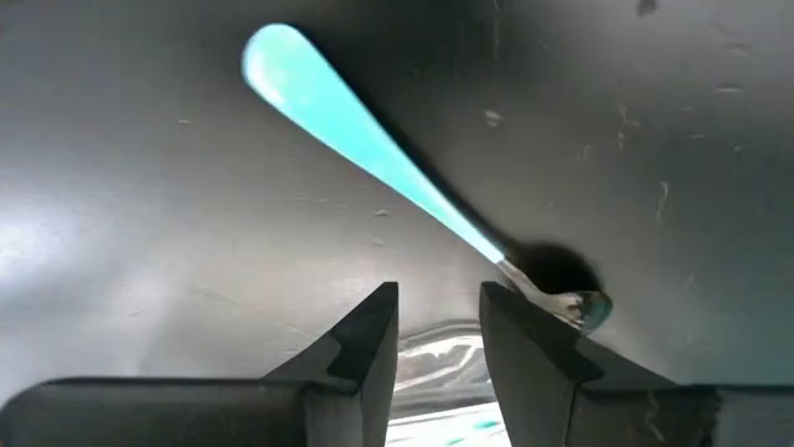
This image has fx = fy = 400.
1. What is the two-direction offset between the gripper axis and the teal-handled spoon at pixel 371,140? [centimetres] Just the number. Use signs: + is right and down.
[-1.8, -4.0]
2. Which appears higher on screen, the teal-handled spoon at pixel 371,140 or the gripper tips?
the teal-handled spoon at pixel 371,140
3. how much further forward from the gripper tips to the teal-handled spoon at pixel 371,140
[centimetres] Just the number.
1.8
